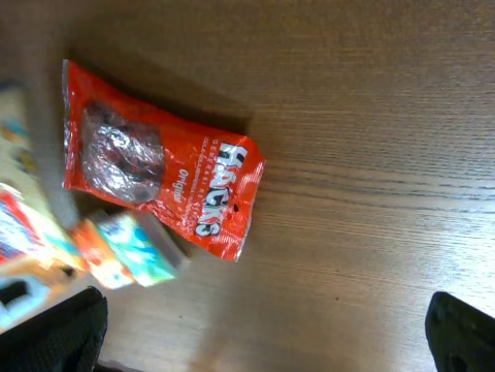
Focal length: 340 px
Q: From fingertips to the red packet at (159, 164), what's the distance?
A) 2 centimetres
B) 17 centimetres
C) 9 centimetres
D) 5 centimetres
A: B
